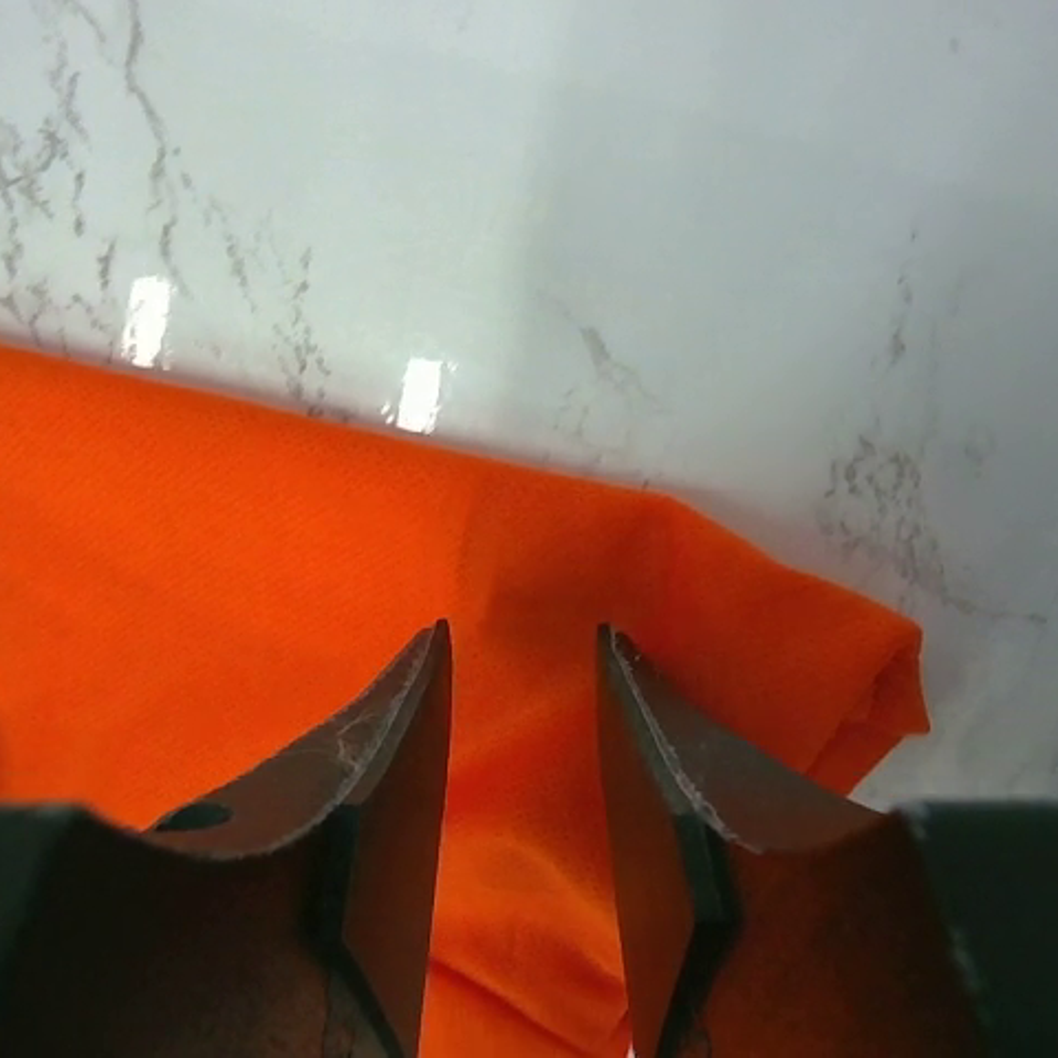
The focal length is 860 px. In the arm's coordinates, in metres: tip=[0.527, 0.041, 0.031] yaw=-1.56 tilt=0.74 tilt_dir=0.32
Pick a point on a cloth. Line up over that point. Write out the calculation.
Cloth: pixel (111, 583)
Where the gripper would land: (539, 630)
Offset right in the image ≈ -0.096 m
Offset up in the image ≈ 0.004 m
Image right, in the arm's axes = (cos(yaw), sin(yaw)) = (cos(-1.56), sin(-1.56)) = (0.011, -1.000)
Image up, in the arm's axes = (-sin(yaw), cos(yaw)) = (1.000, 0.011)
Move = offset right × image right + offset up × image up = -0.096 × (0.011, -1.000) + 0.004 × (1.000, 0.011) = (0.003, 0.096) m
New position = tip + move = (0.527, 0.041) + (0.003, 0.096) = (0.530, 0.137) m
Length of the move = √(0.003² + 0.096²) = 0.096 m
Lined up before the move (within 0.02 m)? 0.096 ≥ 0.02, so no
